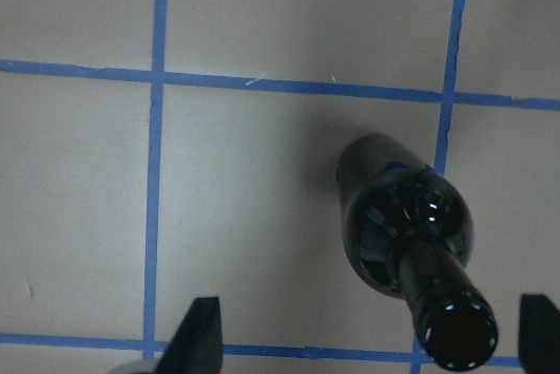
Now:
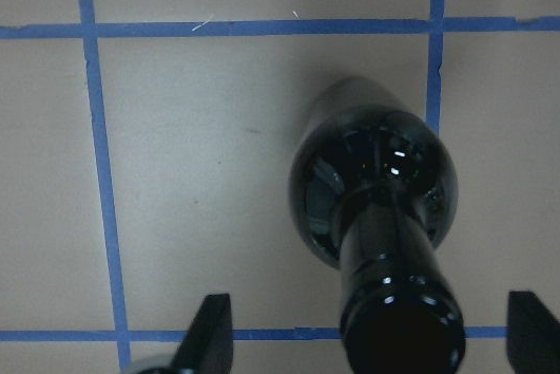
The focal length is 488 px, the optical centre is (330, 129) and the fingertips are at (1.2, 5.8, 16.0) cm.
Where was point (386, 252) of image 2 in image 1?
[440, 277]
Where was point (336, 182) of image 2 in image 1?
[386, 224]
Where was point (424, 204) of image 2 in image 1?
[454, 244]
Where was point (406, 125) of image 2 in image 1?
[436, 183]
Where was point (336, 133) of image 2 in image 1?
[384, 188]
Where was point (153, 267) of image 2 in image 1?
[184, 285]
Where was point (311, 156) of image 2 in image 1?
[364, 204]
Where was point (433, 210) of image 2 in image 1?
[456, 249]
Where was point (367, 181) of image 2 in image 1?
[412, 225]
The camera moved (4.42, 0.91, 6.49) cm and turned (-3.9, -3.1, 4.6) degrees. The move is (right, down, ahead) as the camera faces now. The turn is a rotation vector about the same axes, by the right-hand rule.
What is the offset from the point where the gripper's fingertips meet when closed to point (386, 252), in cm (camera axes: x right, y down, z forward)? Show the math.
In image 1: (440, 277)
Lens distortion: small
Corrected for the turn = (440, 277) rotated by (3.9, 3.1, -4.6) degrees = (476, 233)
Disparity in x = 476 − 386 = 90 px
Pixels from centre = 476 − 330 = 146 px
Depth = (focal length × move right − pixels from centre × move ahead) ÷ disparity = (488 × 4.42 − 146 × 6.49) ÷ 90 = (2156.96 − 947.54) ÷ 90 = 1209.42 ÷ 90 = 13.4 cm
Right of the camera = (x − centre x) × depth ÷ focal length = (386 − 330) × 13.4 ÷ 488 = 1.5 cm
Down from the camera = (y − centre y) × depth ÷ focal length = (252 − 129) × 13.4 ÷ 488 = 3.4 cm
From the fingertips = (right, down, depth) − fingertips = (1.5, 3.4, 13.4) − (1.2, 5.8, 16.0) = (0.3, -2.4, -2.6) cm
Would closing now pinch that exact spot? no
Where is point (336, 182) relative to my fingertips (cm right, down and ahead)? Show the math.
In image 1: (386, 224)
Lens distortion: small
Corrected for the turn = (386, 224) rotated by (3.9, 3.1, -4.6) degrees = (418, 185)
Disparity in x = 418 − 336 = 82 px
Pixels from centre = 418 − 330 = 88 px
Depth = (focal length × move right − pixels from centre × move ahead) ÷ disparity = (488 × 4.42 − 88 × 6.49) ÷ 82 = (2156.96 − 571.12) ÷ 82 = 1585.84 ÷ 82 = 19.3 cm
Right of the camera = (x − centre x) × depth ÷ focal length = (336 − 330) × 19.3 ÷ 488 = 0.2 cm
Down from the camera = (y − centre y) × depth ÷ focal length = (182 − 129) × 19.3 ÷ 488 = 2.1 cm
From the fingertips = (right, down, depth) − fingertips = (0.2, 2.1, 19.3) − (1.2, 5.8, 16.0) = (-1.0, -3.7, 3.3) cm
Would closing now pinch that exact spot? no
